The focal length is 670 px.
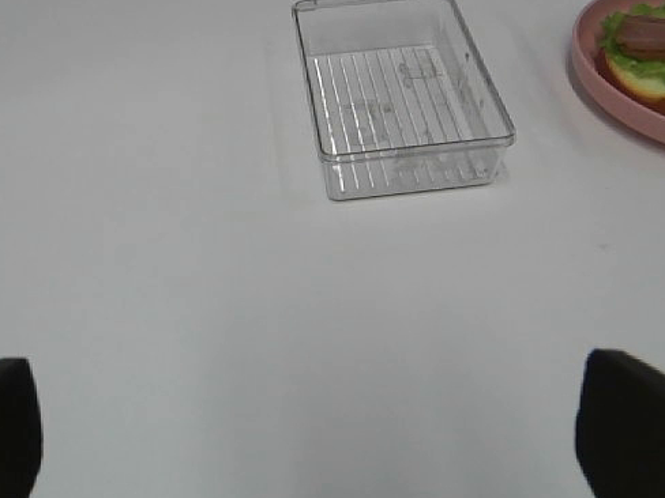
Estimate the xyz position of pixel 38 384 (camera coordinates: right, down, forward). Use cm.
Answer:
(-17.1, 7.9, 39.1)

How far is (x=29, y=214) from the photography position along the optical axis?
0.472 metres

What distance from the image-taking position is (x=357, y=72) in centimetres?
57.1

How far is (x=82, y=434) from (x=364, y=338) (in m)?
0.169

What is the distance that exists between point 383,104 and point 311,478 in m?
0.307

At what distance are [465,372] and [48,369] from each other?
0.245 m

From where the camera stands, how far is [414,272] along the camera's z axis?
0.441 m

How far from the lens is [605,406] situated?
11.4 cm

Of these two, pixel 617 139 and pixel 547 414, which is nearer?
pixel 547 414

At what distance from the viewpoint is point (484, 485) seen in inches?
14.03

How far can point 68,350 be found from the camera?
40.5 centimetres

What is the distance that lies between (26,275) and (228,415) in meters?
0.173

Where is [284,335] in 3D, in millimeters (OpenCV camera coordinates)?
(-30, 53, 412)

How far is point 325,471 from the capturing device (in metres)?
0.360

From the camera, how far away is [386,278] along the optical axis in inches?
17.27

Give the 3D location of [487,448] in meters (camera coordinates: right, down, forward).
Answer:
(0.082, 0.106, 0.368)

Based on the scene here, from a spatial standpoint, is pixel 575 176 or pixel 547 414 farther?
pixel 575 176

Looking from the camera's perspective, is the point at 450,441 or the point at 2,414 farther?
the point at 450,441

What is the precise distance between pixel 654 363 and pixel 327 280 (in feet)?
0.647

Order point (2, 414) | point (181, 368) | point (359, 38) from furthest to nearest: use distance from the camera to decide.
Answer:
point (359, 38), point (181, 368), point (2, 414)

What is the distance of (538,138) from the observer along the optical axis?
52.0cm

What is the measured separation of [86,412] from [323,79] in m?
0.328

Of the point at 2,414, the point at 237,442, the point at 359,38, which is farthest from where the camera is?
the point at 359,38
